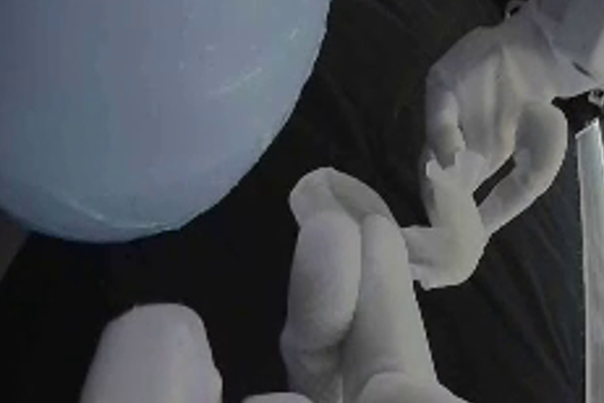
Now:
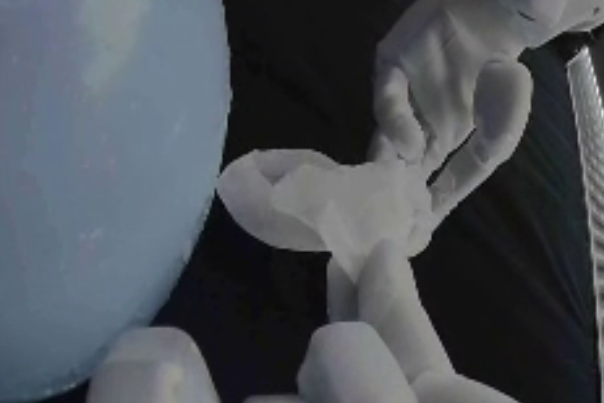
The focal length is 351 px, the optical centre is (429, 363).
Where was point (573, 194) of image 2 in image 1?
[574, 261]
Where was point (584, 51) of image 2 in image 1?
[594, 124]
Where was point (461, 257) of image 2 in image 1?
[462, 298]
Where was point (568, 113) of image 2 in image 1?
[575, 183]
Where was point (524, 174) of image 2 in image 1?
[532, 236]
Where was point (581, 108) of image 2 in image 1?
[587, 178]
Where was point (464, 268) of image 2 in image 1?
[463, 308]
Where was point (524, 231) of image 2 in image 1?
[523, 285]
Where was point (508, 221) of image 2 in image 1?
[509, 272]
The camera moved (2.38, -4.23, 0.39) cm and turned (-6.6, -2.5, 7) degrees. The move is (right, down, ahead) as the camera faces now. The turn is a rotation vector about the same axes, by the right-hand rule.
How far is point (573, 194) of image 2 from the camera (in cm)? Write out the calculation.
Match in image 1: (574, 261)
Lens distortion: too large to triangulate
Depth by eye: about 179.7 cm
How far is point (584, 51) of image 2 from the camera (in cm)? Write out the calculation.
Match in image 1: (594, 124)
Lens distortion: too large to triangulate
Depth by eye: about 225.9 cm
